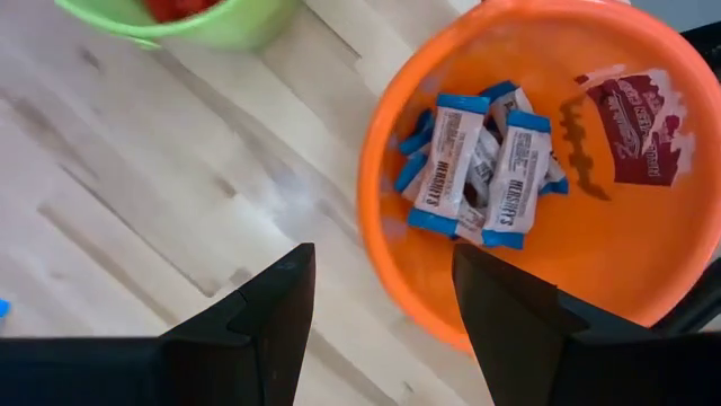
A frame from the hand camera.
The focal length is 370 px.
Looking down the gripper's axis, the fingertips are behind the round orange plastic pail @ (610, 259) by 86 millimetres.
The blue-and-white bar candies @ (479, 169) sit 169 millimetres from the gripper's fingertips.
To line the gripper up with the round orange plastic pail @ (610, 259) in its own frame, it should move 131 millimetres to the right and 47 millimetres down.
